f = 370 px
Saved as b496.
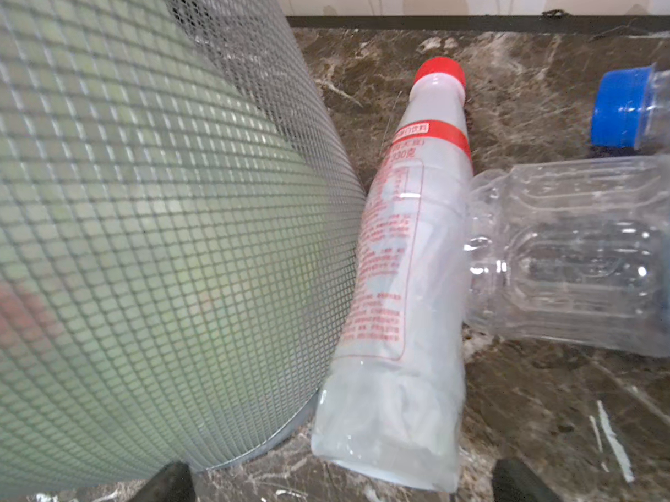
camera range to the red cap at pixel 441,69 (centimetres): 20.3
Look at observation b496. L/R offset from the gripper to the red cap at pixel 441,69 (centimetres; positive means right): 5.7
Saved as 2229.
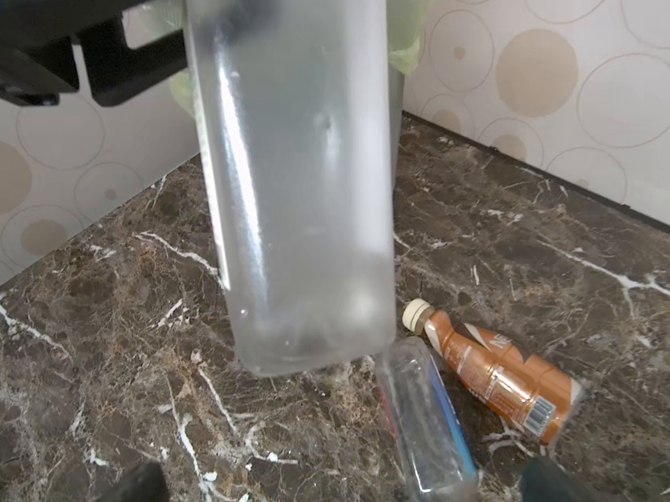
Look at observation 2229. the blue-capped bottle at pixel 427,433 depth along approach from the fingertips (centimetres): 13.9
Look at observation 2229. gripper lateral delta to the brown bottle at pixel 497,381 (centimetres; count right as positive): 13.0
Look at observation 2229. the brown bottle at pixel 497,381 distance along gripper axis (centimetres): 17.1
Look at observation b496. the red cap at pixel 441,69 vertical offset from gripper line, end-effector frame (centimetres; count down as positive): -8.7
